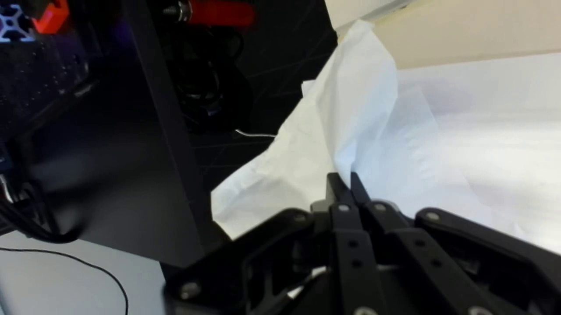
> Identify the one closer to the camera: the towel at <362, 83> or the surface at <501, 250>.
The surface at <501, 250>
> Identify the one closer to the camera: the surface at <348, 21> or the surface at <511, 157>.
The surface at <511, 157>
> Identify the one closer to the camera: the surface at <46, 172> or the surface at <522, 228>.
The surface at <522, 228>
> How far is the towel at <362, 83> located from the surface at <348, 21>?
Approximately 7.2 cm
